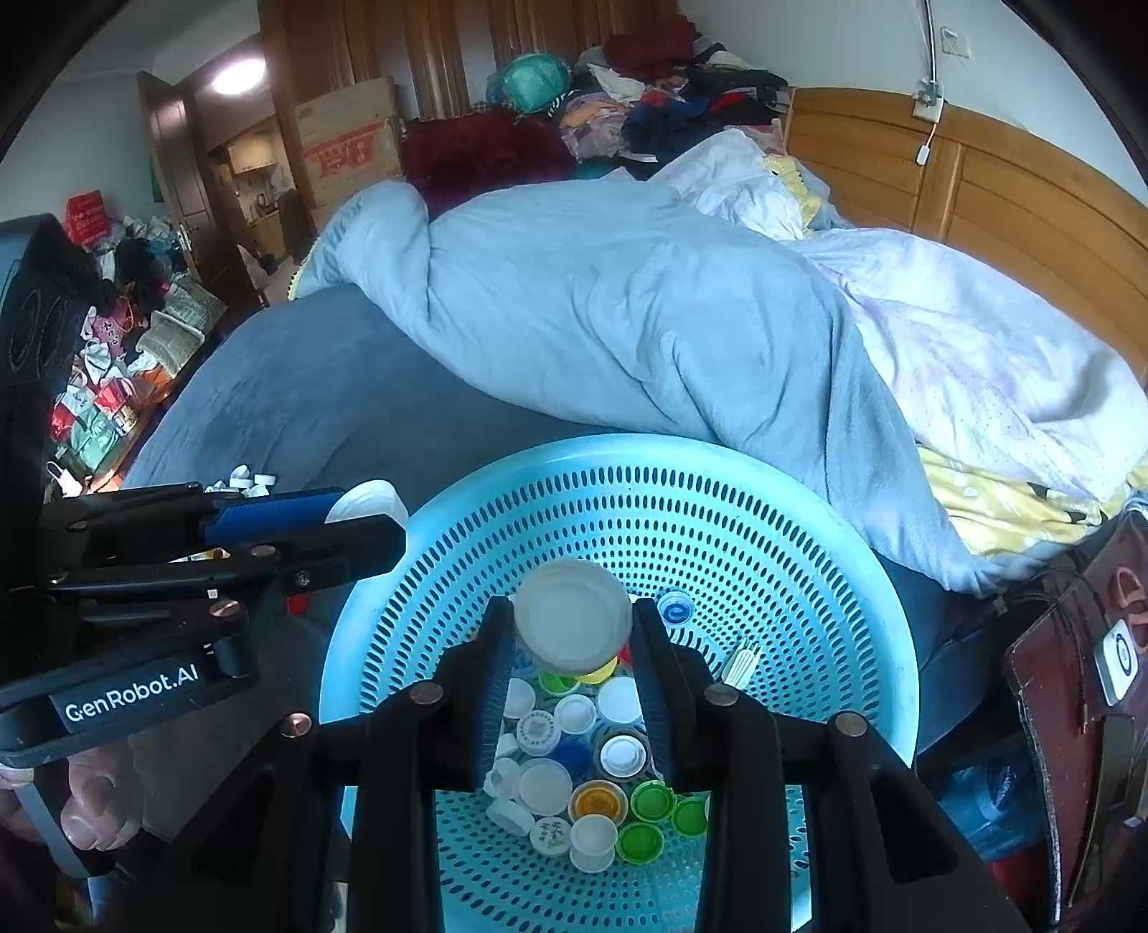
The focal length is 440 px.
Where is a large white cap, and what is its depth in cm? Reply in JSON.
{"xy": [572, 621], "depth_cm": 11.5}
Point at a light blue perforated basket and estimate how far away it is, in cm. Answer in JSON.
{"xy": [718, 489], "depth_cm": 32.1}
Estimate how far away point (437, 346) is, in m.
0.634
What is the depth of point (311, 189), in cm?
123.0
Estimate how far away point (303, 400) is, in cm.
67.6
